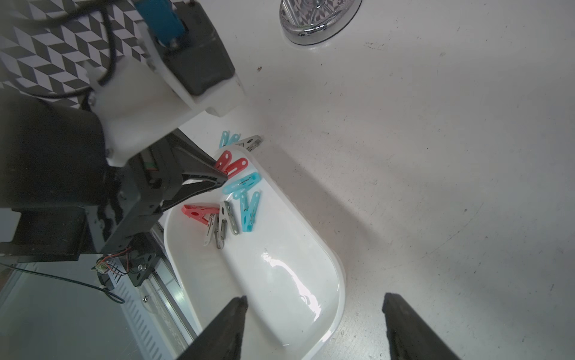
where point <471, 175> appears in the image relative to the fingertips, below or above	Above
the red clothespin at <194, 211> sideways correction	Left 6.2 in
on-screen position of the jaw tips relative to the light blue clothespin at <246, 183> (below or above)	Below
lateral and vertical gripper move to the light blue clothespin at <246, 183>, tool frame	Left 3.2 in; down 1.8 in
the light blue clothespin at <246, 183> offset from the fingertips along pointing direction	8.2 in
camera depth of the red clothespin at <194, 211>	11.8 in
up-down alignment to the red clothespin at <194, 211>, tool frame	Down 3.1 in
